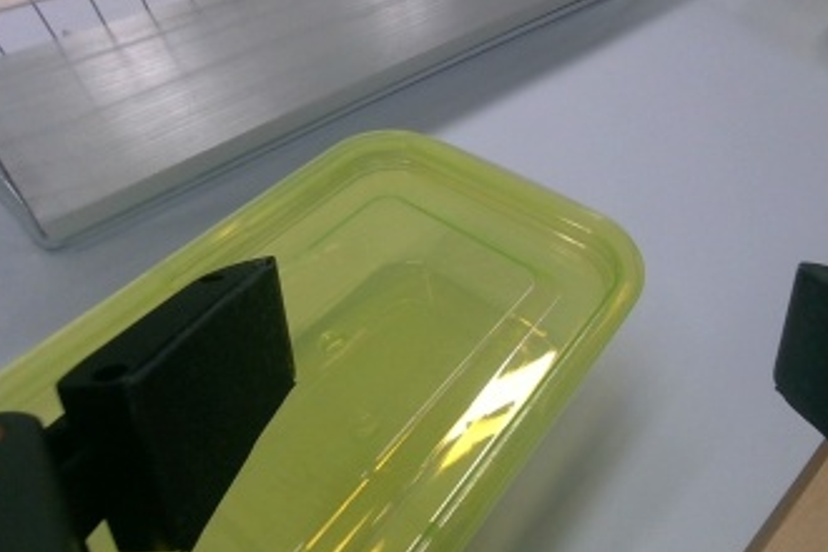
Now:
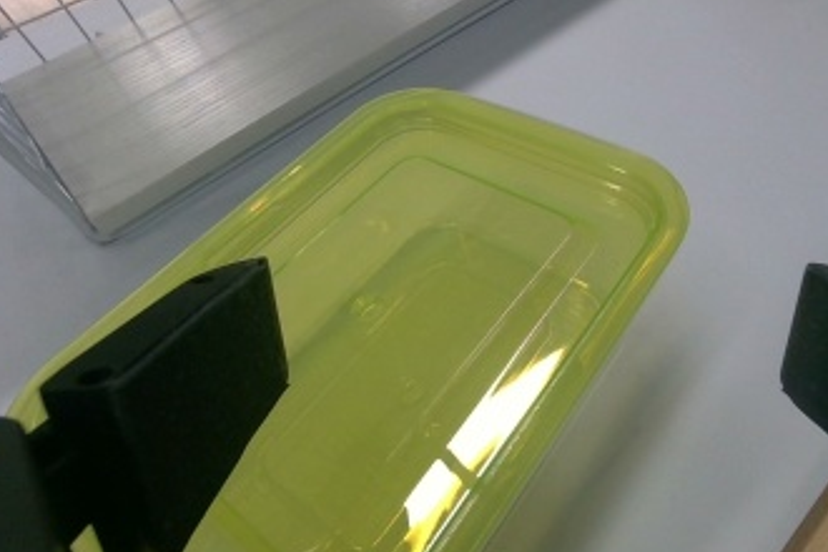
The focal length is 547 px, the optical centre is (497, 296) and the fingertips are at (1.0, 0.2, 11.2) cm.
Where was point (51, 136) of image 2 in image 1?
[4, 133]
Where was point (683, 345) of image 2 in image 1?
[628, 400]
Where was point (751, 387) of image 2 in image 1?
[694, 436]
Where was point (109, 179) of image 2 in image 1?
[65, 184]
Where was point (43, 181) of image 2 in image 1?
out of view
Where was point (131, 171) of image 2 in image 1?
[90, 178]
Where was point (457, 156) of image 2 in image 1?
[429, 198]
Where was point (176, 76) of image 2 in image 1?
[147, 86]
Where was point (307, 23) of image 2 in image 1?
[287, 49]
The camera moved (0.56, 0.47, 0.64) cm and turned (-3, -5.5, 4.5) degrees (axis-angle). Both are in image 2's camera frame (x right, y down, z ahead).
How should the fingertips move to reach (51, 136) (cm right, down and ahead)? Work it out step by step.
In image 1: (4, 133)
Lens distortion: small
Corrected for the turn = (4, 133) rotated by (3, 5.5, -4.5) degrees = (74, 150)
Disparity in x = 74 − 51 = 23 px
Pixels from centre = 74 − 497 = -423 px
Depth = (focal length × move right − pixels from centre × move ahead) ÷ disparity = (547 × 0.56 − (-423) × 0.64) ÷ 23 = (306.32 − (-270.72)) ÷ 23 = 577.04 ÷ 23 = 25.1 cm
Right of the camera ≈ -20.7 cm
Down from the camera ≈ -7.4 cm
From the fingertips = (right, down, depth) − fingertips = (-20.7, -7.4, 25.1) − (1.0, 0.2, 11.2) = (-21.7, -7.6, 13.9) cm
If I closed now, would that point be between the fingertips? no
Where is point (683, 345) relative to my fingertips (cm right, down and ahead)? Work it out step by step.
In image 1: (628, 400)
Lens distortion: small, but the parallax is too slight for a reliable depth
Depth by eye ≈ 17.1 cm
Right of the camera = (x − centre x) × depth ÷ focal length = (683 − 497) × 17.1 ÷ 547 = 5.8 cm
Down from the camera = (y − centre y) × depth ÷ focal length = (345 − 296) × 17.1 ÷ 547 = 1.5 cm
From the fingertips = (right, down, depth) − fingertips = (5.8, 1.5, 17.1) − (1.0, 0.2, 11.2) = (4.8, 1.3, 5.9) cm
If I closed now, would that point be between the fingertips? no
